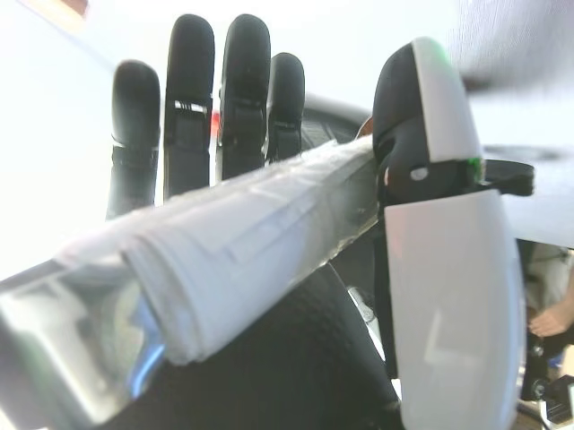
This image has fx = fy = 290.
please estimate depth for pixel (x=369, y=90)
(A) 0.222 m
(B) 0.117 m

A

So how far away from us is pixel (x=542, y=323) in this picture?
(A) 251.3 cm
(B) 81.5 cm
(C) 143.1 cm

B

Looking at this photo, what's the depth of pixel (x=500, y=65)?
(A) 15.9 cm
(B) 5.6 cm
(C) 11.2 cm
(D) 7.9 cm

A

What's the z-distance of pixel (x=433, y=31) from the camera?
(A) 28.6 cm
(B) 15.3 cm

B

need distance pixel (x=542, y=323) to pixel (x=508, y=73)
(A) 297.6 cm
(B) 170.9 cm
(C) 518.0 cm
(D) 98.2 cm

D

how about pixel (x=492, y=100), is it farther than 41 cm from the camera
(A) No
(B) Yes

A

